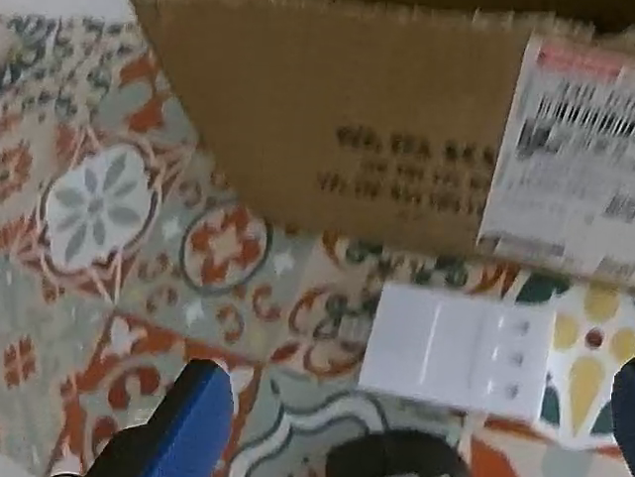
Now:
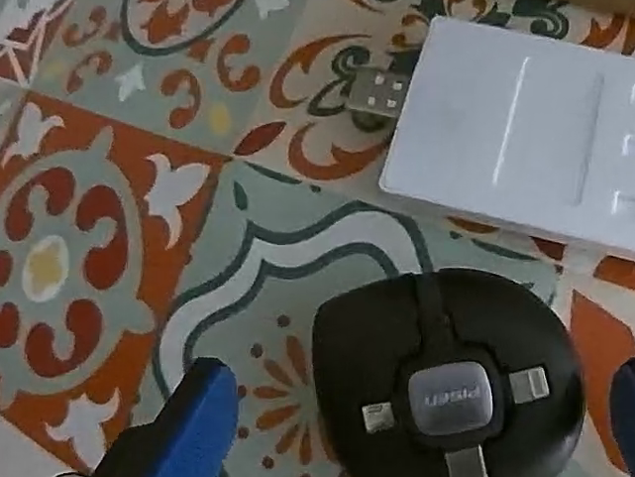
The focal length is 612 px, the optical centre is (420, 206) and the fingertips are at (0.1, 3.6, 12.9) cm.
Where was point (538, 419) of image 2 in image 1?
out of view
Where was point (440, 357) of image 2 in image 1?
[395, 472]
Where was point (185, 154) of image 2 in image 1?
[237, 360]
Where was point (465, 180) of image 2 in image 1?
[405, 377]
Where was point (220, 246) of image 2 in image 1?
[264, 417]
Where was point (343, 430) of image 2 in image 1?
out of view
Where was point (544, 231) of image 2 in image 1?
[452, 404]
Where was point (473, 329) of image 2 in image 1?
[411, 459]
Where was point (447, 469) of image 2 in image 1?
out of view
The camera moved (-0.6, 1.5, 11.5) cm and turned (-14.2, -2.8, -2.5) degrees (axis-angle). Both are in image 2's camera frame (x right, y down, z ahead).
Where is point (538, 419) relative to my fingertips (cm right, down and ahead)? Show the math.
In image 1: out of view, so can't triangulate
Depth by eye ≈ 11.2 cm
Right of the camera ≈ 2.3 cm
Down from the camera ≈ 4.1 cm
Offset = (right, down, depth) − fingertips = (2.3, 4.1, 11.2) − (0.1, 3.6, 12.9) = (2.2, 0.5, -1.7) cm
Between the fingers? maybe
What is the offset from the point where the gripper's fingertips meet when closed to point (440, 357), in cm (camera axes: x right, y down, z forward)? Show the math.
In image 1: (395, 472)
Lens distortion: too large to triangulate
Depth by eye ≈ 11.6 cm
Right of the camera = (x − centre x) × depth ÷ focal length = (440 − 420) × 11.6 ÷ 612 = 0.4 cm
Down from the camera = (y − centre y) × depth ÷ focal length = (357 − 206) × 11.6 ÷ 612 = 2.9 cm
Offset = (right, down, depth) − fingertips = (0.4, 2.9, 11.6) − (0.1, 3.6, 12.9) = (0.3, -0.7, -1.3) cm
Between the fingers? maybe
